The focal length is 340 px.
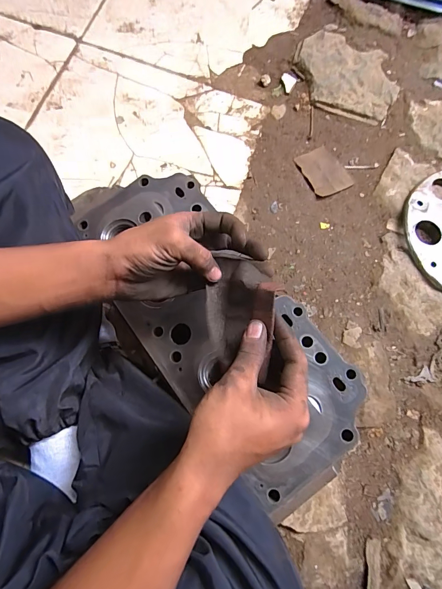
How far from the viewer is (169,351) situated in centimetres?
39.2

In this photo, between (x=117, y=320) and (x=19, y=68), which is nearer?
(x=117, y=320)

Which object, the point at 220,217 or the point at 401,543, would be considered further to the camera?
the point at 401,543

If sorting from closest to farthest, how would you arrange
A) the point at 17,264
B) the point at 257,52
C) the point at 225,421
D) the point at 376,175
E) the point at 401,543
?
the point at 225,421
the point at 17,264
the point at 401,543
the point at 376,175
the point at 257,52

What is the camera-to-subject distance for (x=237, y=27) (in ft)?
2.302

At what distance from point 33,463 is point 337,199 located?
604 mm

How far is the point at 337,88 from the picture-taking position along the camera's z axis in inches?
25.51

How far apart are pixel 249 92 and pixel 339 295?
17.22 inches

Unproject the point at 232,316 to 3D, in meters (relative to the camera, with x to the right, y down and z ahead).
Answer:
(0.011, 0.021, 0.325)

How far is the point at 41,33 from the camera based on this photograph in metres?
0.680

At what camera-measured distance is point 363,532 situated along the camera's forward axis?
47.9cm

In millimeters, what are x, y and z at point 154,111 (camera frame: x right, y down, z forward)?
(-127, -347, 644)

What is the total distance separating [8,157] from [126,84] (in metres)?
0.399

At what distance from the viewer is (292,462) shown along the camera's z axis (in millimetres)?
349

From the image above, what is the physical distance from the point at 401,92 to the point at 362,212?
0.271 metres

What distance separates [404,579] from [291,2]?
3.442ft

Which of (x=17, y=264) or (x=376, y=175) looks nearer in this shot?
(x=17, y=264)

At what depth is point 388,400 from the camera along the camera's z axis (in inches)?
20.25

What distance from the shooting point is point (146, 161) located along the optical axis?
620mm

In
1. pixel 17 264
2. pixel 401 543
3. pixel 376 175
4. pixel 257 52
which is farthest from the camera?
pixel 257 52

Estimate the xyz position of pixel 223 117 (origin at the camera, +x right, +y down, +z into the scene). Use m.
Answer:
(0.005, -0.340, 0.650)

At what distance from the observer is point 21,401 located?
0.358 metres

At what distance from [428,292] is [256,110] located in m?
0.460
